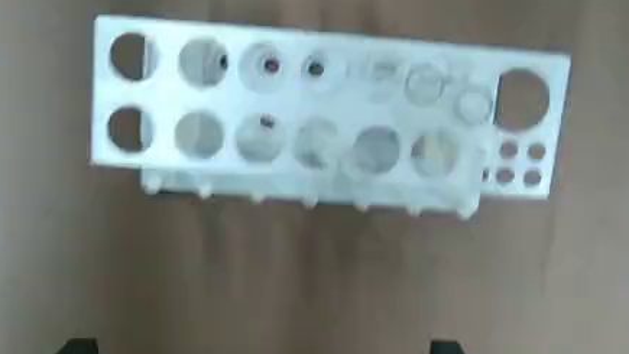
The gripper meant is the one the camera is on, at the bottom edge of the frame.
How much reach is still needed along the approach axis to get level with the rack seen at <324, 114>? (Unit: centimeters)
11.6 cm
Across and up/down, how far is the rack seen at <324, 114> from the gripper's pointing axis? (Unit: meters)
0.019 m right / 0.061 m up
